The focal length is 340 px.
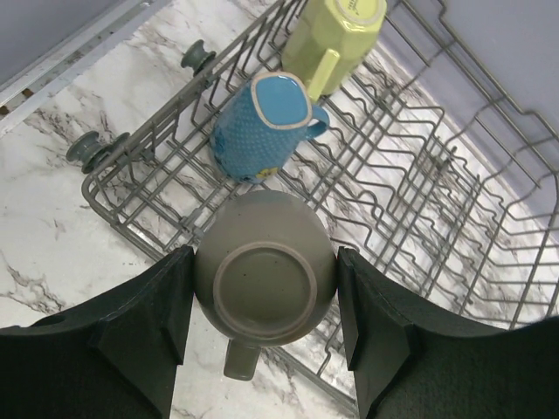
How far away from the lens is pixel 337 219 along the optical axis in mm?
408

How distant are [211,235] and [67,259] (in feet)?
0.767

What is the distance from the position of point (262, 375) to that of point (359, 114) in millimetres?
331

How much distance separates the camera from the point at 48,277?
0.295m

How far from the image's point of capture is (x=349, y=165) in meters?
0.422

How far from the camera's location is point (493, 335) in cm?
4.1

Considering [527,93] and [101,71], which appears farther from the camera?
[527,93]

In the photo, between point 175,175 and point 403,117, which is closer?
point 175,175

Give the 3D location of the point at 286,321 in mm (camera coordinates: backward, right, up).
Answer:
(-132, 1, -42)

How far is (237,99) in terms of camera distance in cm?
28.4

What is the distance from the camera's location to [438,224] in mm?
463

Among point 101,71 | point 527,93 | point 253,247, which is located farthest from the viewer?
point 527,93

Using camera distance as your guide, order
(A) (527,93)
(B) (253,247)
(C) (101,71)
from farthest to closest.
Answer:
(A) (527,93), (C) (101,71), (B) (253,247)

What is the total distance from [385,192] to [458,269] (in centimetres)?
15.2

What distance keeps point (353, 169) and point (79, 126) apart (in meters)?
0.301

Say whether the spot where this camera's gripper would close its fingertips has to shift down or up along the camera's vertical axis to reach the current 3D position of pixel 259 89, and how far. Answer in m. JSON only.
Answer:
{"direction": "up", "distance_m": 0.116}

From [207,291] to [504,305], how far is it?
0.519 meters

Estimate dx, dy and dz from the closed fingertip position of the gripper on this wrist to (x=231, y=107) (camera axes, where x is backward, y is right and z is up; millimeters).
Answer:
(-145, -38, 110)

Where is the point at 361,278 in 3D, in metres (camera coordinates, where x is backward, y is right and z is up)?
(-0.107, 0.025, -0.020)

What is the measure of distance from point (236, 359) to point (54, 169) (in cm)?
26.8

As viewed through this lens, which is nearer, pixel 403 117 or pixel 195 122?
pixel 195 122

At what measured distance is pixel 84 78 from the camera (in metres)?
0.328

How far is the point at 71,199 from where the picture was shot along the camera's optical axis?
0.310m

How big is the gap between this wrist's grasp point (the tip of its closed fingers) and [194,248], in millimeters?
211

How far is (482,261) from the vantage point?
1.579 ft

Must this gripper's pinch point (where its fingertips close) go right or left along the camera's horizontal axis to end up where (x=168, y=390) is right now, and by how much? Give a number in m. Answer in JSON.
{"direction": "left", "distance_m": 0.031}

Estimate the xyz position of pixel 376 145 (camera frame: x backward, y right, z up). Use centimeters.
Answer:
(-44.2, 12.1, 8.8)
